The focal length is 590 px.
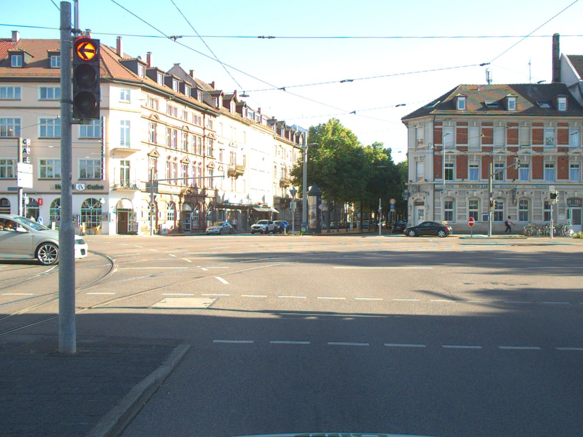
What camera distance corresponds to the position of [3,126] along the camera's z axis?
5795cm

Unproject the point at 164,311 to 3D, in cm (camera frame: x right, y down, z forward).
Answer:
(-189, 132, 884)

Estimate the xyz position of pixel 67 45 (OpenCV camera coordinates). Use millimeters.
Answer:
(-2331, -1715, 6192)

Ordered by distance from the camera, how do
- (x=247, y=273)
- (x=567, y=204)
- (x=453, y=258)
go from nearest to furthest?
(x=247, y=273) < (x=453, y=258) < (x=567, y=204)

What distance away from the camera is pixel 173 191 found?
66397 mm

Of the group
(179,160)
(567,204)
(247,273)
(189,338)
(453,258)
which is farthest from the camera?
(179,160)

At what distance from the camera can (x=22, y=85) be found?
5784 cm

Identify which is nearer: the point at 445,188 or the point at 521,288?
the point at 521,288

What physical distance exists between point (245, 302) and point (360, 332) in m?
2.82

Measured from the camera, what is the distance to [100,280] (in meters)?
12.9

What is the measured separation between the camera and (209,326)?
7.85 m

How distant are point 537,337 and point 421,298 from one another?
337cm

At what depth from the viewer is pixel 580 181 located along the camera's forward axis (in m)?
57.1

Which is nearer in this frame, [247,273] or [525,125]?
[247,273]

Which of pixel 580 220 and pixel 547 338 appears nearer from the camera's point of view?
pixel 547 338

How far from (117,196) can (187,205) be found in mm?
11807

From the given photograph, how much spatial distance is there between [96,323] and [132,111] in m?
53.8

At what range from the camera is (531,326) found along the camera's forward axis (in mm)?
8289

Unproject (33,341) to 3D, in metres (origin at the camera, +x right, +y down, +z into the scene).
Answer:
(-2.94, 1.34, 6.82)

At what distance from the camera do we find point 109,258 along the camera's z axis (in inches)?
781

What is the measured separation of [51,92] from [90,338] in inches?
2251

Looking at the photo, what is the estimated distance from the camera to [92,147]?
57.8m

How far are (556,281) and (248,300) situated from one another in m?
7.88
